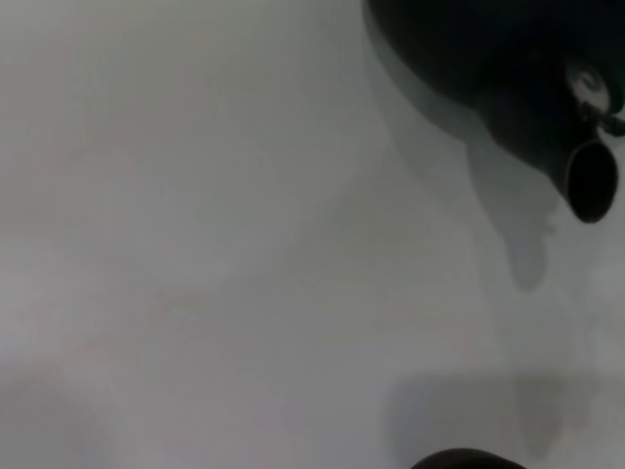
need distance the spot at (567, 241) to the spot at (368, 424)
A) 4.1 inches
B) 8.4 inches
A
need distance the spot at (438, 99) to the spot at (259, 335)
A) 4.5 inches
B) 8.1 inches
A
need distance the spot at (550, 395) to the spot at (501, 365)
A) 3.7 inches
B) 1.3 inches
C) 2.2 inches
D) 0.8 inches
D
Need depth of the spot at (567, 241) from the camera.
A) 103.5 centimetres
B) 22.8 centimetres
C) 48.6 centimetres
B
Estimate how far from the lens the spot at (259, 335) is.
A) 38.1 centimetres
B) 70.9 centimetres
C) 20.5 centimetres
C
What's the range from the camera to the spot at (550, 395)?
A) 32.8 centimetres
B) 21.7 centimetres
B
